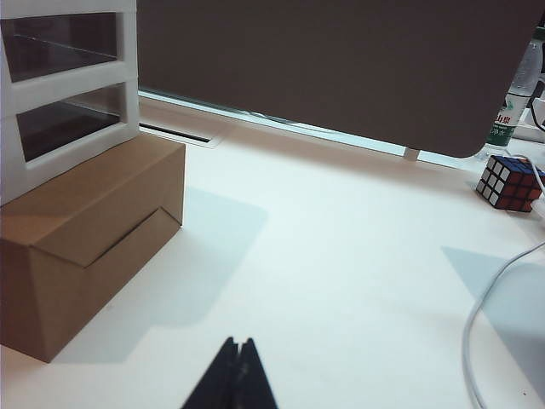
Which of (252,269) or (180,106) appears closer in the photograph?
(252,269)

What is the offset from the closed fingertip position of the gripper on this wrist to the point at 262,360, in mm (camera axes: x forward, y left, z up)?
(172, 1, -72)

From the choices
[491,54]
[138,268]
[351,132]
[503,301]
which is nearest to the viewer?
[138,268]

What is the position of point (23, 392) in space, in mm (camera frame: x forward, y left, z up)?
(222, 146, -109)

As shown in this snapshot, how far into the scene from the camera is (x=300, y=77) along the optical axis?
610 mm

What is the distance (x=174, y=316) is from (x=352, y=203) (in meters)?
0.275

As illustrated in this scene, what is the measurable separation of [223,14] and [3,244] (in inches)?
19.53

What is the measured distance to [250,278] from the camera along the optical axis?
0.336m

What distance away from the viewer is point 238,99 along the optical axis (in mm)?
652

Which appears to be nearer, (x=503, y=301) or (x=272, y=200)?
(x=503, y=301)

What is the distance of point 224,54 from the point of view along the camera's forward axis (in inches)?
24.30

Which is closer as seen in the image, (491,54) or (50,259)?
(50,259)

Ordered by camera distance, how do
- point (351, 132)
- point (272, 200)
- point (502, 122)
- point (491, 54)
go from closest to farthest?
point (272, 200) < point (491, 54) < point (351, 132) < point (502, 122)

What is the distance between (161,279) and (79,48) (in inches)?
7.08

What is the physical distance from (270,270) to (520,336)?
221 millimetres

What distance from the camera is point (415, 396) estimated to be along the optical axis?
0.870 ft

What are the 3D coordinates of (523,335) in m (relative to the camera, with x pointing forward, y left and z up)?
(0.334, -0.211, -0.113)

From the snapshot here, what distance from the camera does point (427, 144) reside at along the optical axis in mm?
620

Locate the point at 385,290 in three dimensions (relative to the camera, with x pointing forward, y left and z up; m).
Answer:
(0.355, -0.099, -0.079)

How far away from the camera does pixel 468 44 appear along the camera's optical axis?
1.760 ft

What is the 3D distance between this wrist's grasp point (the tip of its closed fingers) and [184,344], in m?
0.192

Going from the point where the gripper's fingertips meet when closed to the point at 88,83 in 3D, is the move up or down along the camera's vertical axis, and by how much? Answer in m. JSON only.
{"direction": "up", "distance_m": 0.119}

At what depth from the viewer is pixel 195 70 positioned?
641 mm

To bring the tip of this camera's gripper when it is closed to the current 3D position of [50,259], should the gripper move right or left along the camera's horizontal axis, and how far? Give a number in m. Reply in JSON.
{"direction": "left", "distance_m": 0.116}

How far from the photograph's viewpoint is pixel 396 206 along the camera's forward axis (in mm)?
498

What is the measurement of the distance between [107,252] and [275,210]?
209 mm

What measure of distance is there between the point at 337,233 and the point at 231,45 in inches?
14.27
